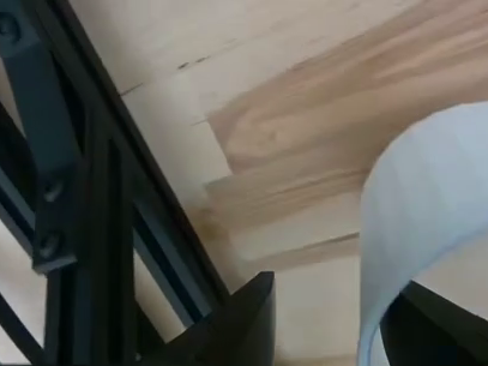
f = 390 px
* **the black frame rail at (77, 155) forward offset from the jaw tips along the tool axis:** 4 centimeters
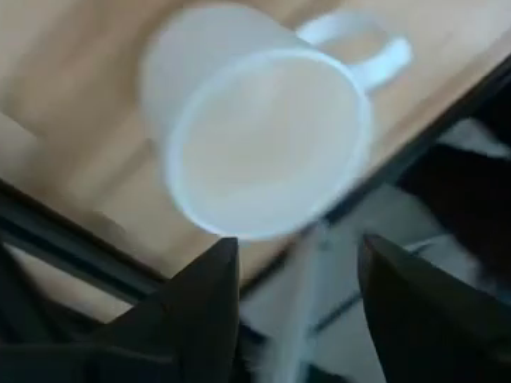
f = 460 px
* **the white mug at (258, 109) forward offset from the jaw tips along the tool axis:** 18 centimeters
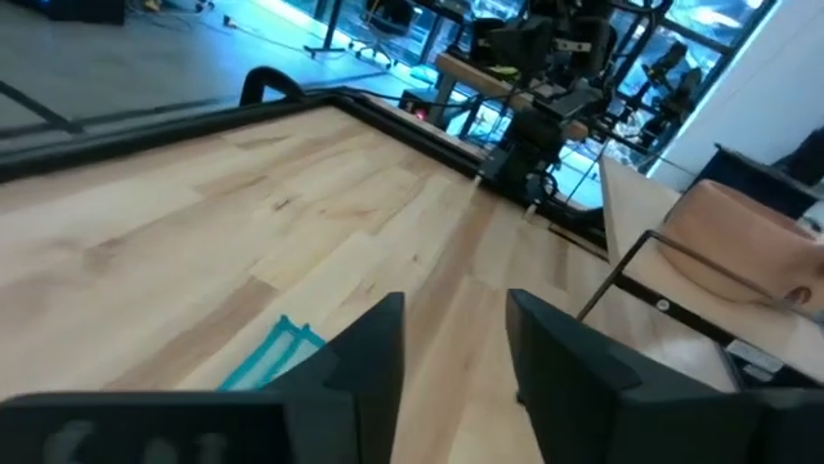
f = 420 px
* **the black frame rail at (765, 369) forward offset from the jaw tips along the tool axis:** 13 centimeters
